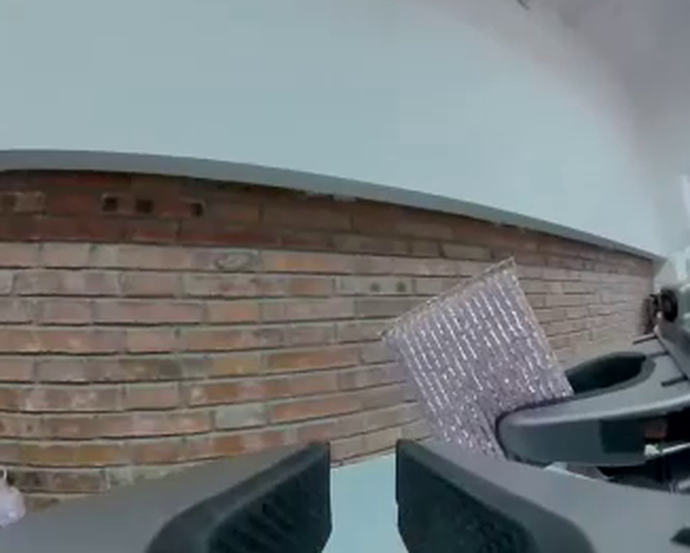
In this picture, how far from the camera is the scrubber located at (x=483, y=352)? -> Approx. 16.5cm
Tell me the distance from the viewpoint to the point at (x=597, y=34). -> Approx. 178.2cm
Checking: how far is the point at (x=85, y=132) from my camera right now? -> Approx. 51.0cm
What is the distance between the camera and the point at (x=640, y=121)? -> Approx. 210.4cm
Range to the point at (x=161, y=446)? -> Approx. 59.9cm
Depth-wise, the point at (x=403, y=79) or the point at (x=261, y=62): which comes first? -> The point at (x=261, y=62)
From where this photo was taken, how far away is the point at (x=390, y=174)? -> Approx. 79.6cm
